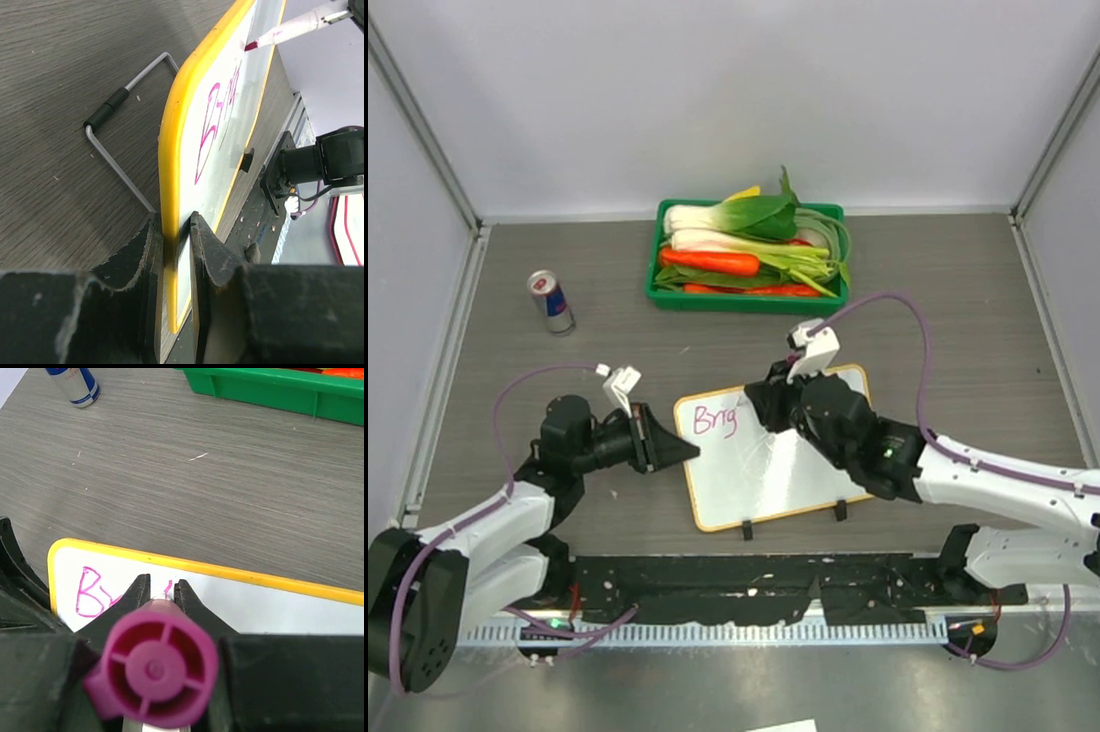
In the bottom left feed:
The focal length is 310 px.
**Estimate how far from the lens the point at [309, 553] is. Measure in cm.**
30 centimeters

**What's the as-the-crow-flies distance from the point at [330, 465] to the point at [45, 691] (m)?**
0.36 meters

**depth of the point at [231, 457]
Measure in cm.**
37 centimeters

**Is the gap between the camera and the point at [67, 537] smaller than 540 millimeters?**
yes

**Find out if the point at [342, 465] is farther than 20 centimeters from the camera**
yes

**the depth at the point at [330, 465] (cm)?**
33 centimeters

